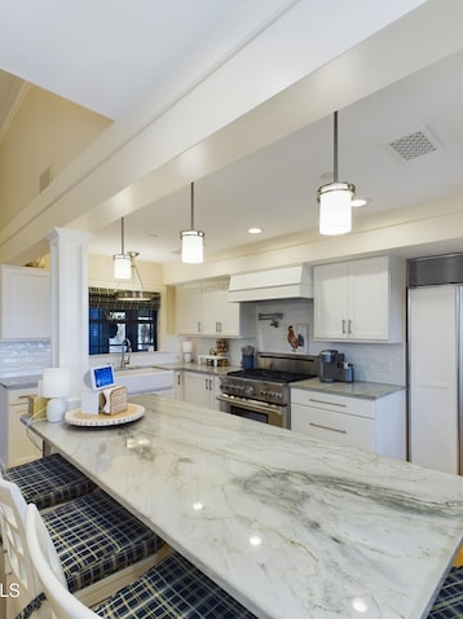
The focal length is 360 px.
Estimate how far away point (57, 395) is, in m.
2.143
